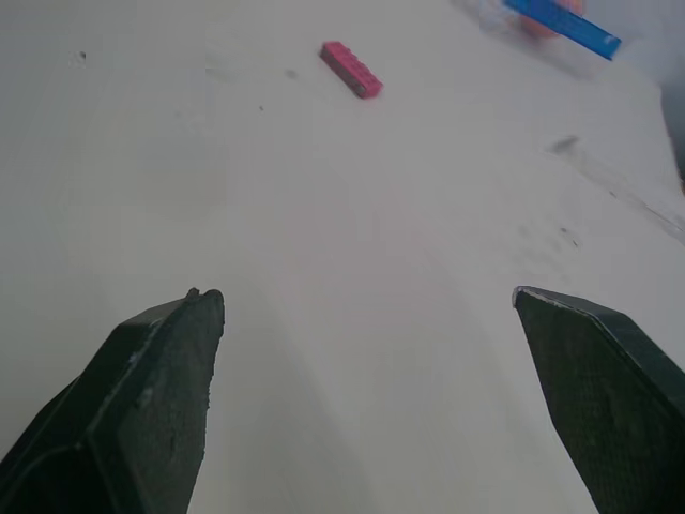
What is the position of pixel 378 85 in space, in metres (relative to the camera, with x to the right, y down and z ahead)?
(0.023, -0.110, 0.263)

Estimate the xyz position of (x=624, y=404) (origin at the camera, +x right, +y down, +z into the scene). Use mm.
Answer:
(43, 22, 63)

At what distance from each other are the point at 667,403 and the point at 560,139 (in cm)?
33.8

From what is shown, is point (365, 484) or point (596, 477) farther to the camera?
point (365, 484)

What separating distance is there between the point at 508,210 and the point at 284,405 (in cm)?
18.5

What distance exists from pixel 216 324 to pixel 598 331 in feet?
0.26

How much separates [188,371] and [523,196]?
24.7 centimetres

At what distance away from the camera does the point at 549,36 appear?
49.8 centimetres

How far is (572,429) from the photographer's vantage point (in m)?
0.08

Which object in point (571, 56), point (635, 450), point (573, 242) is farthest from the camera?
point (571, 56)

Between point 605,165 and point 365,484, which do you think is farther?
point 605,165

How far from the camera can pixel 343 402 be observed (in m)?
0.14

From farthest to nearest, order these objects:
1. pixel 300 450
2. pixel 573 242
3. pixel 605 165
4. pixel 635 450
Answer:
pixel 605 165 → pixel 573 242 → pixel 300 450 → pixel 635 450

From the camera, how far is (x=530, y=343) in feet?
0.31

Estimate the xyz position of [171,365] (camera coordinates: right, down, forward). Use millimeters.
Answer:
(-28, 17, 68)

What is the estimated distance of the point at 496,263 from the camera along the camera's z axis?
21.5 cm

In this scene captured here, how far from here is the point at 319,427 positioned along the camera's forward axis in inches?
5.05

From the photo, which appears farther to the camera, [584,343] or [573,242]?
[573,242]

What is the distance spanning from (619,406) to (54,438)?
0.08 m

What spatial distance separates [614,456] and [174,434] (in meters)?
0.07

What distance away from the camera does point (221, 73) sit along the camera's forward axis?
0.719 ft

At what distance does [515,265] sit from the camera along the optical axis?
22.1 centimetres

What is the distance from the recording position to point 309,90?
0.798 feet
